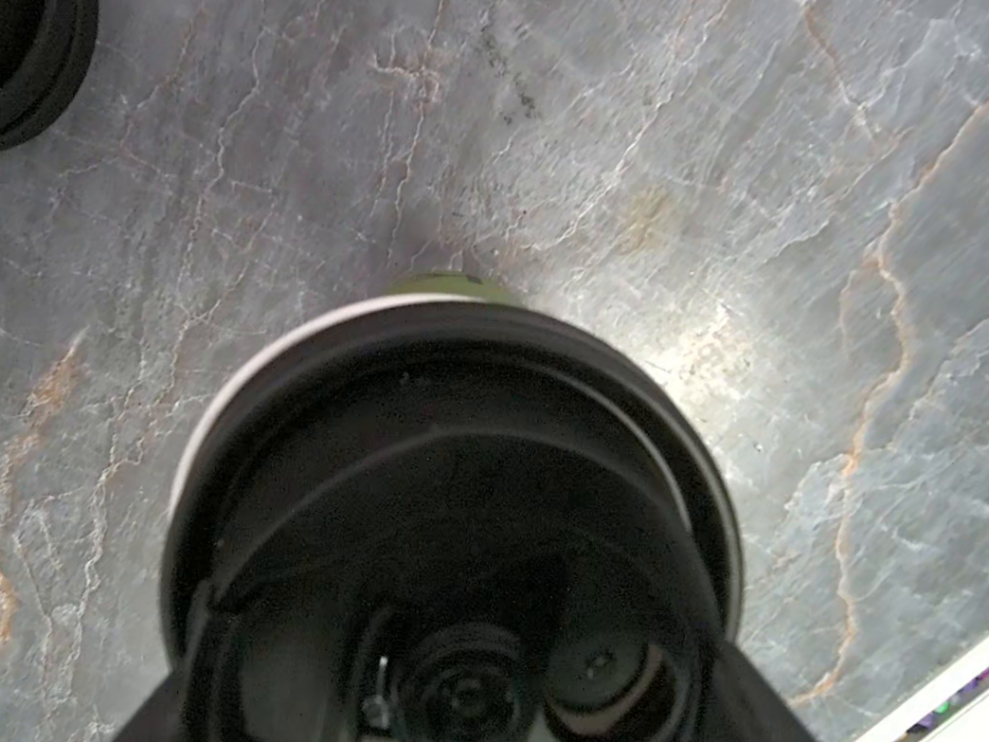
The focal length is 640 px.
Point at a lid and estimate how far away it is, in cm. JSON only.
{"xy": [451, 474], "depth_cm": 7.6}
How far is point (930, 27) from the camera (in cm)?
18.8
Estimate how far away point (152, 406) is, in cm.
21.9
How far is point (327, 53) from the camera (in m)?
0.19
